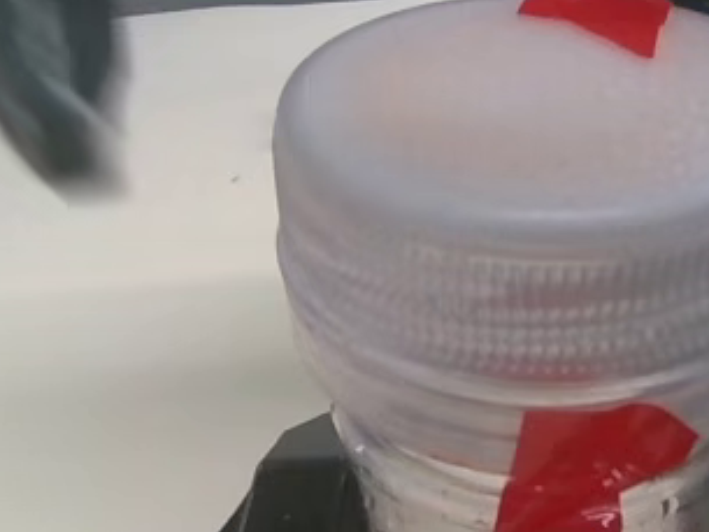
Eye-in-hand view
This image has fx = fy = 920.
### how about the white ribbed screw cap at (552, 233), is it farther than 2 cm from the camera
Reply YES or NO.
YES.

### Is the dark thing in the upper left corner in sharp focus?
No, it looks quite blurry.

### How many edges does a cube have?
A cube has twelve edges.

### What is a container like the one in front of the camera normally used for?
It is normally used for storing things inside with the top closed.

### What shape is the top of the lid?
It is round, like a flat disc.

